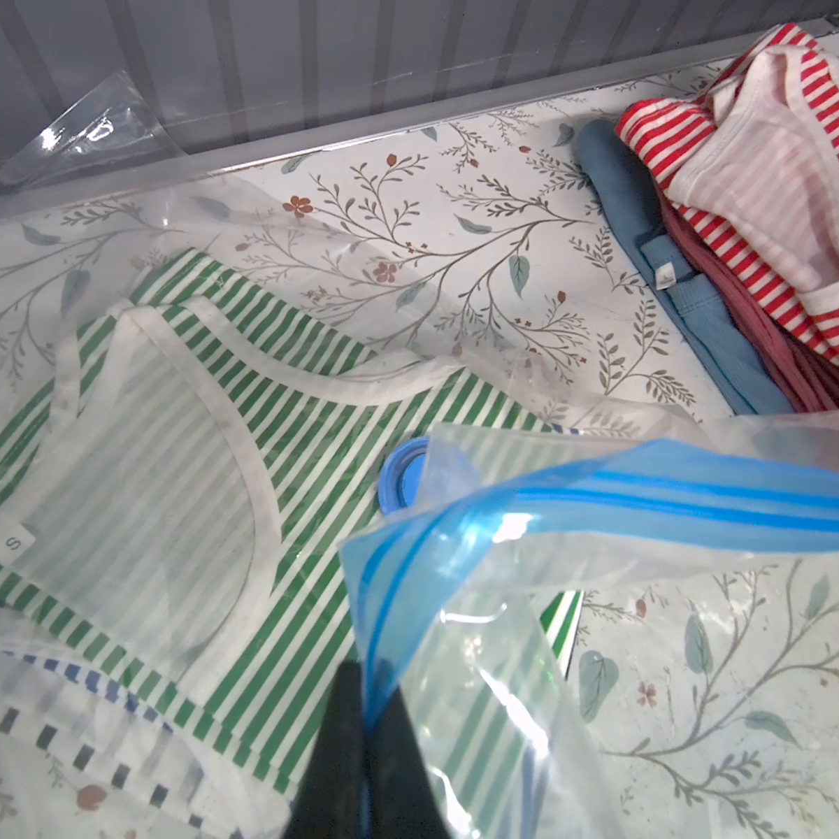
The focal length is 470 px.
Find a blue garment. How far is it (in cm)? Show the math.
Location: (691, 301)
Endpoints: (585, 126), (760, 413)
Size in the image = √((760 − 585)² + (413 − 126)²) = 336 px
Actual size ≈ 21.8 cm
Distance from the camera = focal length × actual size / size in the image = 470 × 21.8 / 336 = 30.5 cm
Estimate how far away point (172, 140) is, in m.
0.337
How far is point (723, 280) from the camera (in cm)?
27.9
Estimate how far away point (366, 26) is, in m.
0.324
